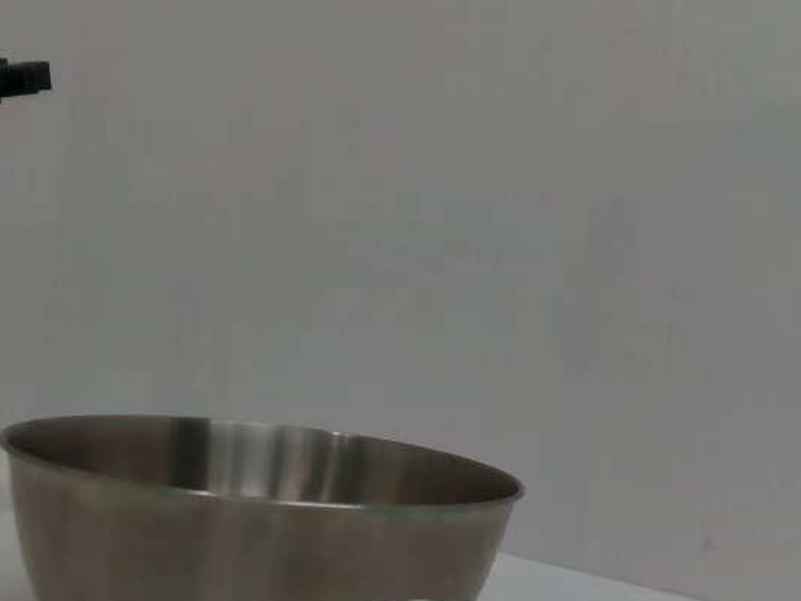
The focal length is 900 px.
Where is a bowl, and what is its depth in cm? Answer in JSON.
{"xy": [250, 561], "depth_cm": 31.4}
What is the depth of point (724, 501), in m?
0.592
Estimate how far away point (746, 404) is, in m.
0.584
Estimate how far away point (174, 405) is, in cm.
76.3
